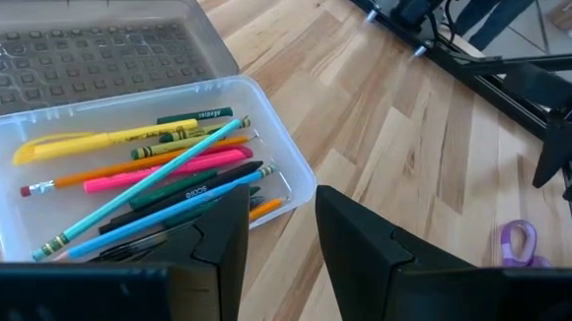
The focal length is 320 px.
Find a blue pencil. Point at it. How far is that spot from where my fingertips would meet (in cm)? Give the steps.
Where the fingertips would meet: at (288, 202), depth ≈ 11.0 cm
Blue pencil: at (184, 206), depth ≈ 25.3 cm
Forward = object depth − fingertip depth = 25.3 − 11.0 = 14.3 cm
Right of the fingertips ≈ -6.8 cm
Down from the fingertips ≈ 2.8 cm
Total distance = √(forward² + right² + down²) = √(14.3² + (-6.8)² + 2.8²) = 16.1 cm
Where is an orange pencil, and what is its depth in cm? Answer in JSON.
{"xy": [40, 188], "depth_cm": 22.5}
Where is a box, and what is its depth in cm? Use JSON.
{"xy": [32, 218], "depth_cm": 21.7}
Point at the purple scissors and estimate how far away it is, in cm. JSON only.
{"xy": [529, 257], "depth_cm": 38.3}
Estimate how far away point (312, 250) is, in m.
0.283
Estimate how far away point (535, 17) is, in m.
2.907
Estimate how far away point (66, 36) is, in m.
0.304
